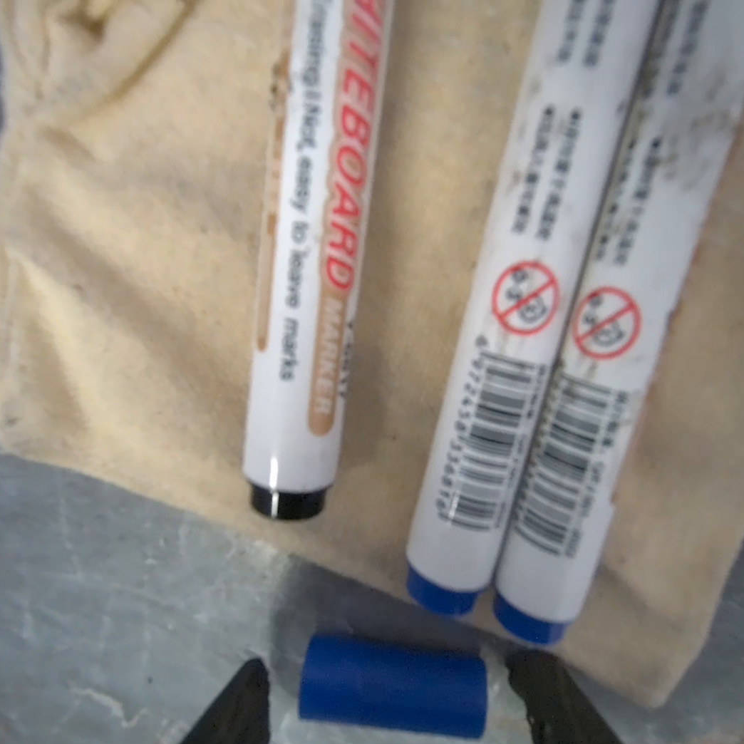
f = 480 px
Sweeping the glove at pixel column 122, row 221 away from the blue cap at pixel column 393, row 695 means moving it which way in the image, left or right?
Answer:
left
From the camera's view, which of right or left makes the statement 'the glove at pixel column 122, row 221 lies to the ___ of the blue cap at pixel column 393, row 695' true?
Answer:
left
